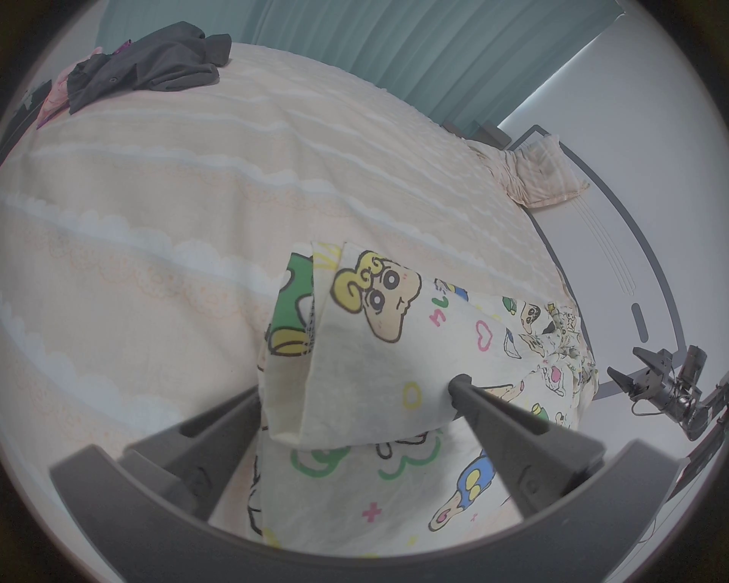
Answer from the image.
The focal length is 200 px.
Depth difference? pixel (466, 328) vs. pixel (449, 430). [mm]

20 millimeters.

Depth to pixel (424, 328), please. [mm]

89 millimeters.

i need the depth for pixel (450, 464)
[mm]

69 millimeters.

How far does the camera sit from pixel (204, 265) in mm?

77 millimeters.

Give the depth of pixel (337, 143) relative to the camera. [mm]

180 millimeters.

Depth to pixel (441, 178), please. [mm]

286 millimeters.

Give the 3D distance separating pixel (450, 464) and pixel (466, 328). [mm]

71 millimeters.

